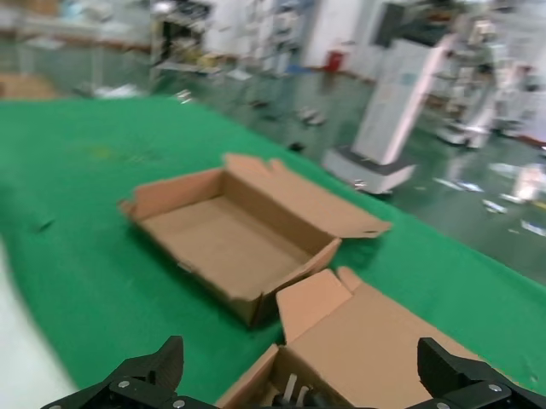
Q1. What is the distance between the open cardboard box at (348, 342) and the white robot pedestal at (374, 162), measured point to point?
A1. 236.7 cm

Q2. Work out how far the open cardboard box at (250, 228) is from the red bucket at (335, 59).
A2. 651.0 cm

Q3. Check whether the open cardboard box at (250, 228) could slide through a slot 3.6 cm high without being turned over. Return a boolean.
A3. false

